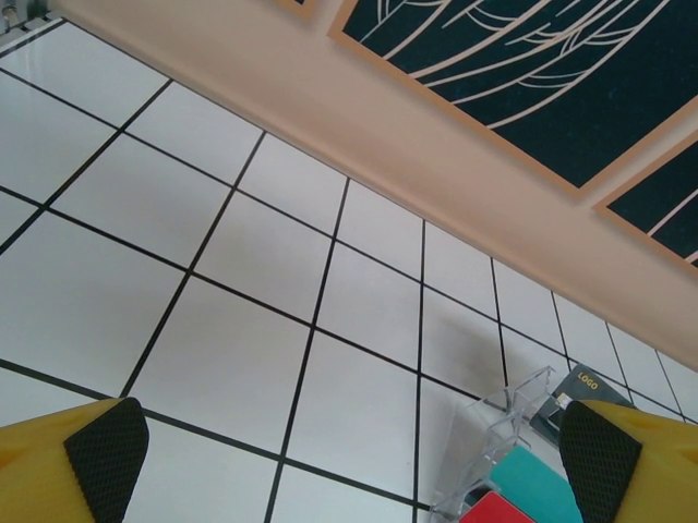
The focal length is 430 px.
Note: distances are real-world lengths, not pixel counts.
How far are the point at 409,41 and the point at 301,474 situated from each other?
370 mm

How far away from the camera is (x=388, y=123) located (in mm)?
453

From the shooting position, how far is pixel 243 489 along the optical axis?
243mm

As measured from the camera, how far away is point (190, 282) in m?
0.301

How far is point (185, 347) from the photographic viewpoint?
27.4cm

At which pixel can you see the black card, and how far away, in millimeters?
(589, 384), 284 millimeters

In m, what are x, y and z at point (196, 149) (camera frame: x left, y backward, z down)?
(0.132, -0.377, -0.100)

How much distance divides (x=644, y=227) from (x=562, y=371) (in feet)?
0.657

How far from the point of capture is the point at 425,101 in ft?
1.419

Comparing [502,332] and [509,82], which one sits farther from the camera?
[502,332]

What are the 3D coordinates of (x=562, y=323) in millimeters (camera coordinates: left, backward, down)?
(-259, -517, 71)

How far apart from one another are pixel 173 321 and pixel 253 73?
278mm

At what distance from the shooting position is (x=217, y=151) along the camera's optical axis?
38.9cm

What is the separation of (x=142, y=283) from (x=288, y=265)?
4.44 inches

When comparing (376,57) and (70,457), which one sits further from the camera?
(376,57)

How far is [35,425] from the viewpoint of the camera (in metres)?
0.076

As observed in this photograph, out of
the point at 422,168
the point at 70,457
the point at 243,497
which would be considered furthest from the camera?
the point at 422,168

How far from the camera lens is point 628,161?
1.469 feet
